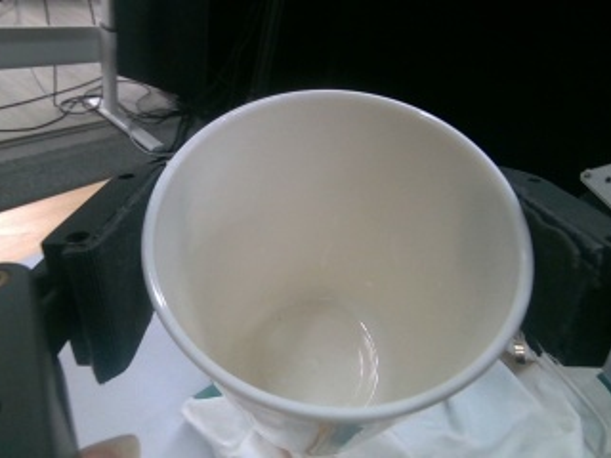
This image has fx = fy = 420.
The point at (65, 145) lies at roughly 65 inches from the camera.
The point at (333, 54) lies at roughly 53 inches from the camera.
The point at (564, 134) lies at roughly 32 inches from the camera.
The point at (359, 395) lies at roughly 5 inches from the camera.
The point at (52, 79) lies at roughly 78 inches from the camera.
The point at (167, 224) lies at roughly 4 inches from the camera.
